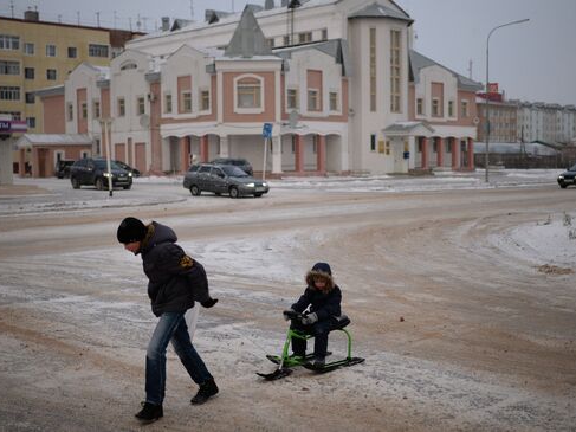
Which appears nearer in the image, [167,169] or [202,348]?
[202,348]

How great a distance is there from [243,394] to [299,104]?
5247 centimetres

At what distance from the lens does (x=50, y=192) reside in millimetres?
38977

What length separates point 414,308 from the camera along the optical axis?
1013 centimetres

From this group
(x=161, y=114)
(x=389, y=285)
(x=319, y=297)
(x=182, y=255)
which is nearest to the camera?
(x=182, y=255)

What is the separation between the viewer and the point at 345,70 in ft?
200

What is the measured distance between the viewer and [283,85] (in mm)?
56993

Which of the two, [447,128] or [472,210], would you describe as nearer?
[472,210]

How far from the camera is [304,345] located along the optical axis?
7.41m

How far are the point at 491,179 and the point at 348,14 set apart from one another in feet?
67.5

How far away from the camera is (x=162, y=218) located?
24.0m

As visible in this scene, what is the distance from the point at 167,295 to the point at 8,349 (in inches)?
116

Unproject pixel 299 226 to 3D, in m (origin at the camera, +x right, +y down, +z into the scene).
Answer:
(0.34, 0.30, 20.81)

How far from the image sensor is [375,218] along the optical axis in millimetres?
22927

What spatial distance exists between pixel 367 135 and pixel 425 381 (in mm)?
55436

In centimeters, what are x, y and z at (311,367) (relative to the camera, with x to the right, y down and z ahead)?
(24, 150, 723)

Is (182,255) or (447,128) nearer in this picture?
(182,255)

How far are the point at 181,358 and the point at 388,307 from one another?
14.5ft

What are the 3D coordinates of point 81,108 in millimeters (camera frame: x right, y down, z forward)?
(-20797, -10828, 74100)

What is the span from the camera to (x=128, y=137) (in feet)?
222

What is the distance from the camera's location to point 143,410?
6003 millimetres

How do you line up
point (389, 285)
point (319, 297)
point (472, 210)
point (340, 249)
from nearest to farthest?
1. point (319, 297)
2. point (389, 285)
3. point (340, 249)
4. point (472, 210)

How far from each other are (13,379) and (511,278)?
27.5 ft
